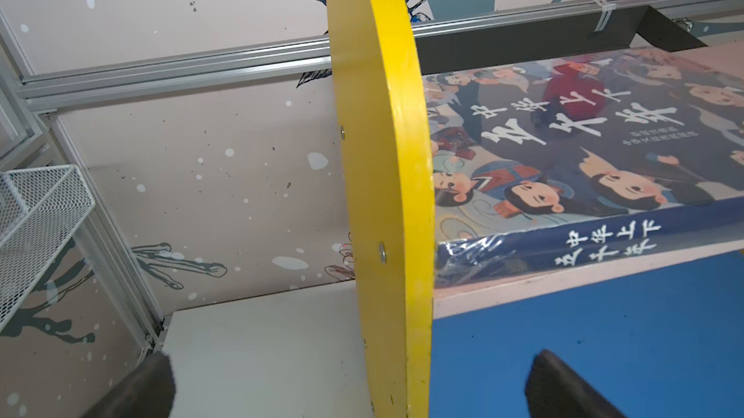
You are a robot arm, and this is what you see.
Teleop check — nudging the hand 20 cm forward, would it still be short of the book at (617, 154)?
no
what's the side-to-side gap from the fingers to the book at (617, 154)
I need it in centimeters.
13.6 to the right
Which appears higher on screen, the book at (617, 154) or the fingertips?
the book at (617, 154)
